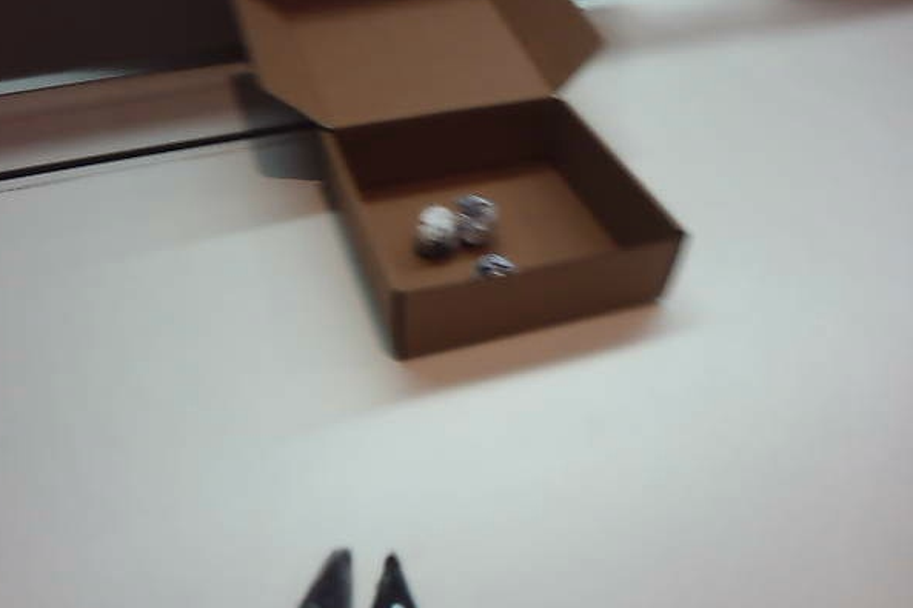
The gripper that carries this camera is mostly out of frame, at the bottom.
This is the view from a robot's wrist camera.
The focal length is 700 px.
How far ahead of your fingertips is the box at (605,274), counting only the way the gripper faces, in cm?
35.0

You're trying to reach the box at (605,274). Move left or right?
right

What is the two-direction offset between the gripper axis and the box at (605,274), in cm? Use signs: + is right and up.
(12.0, -12.9)

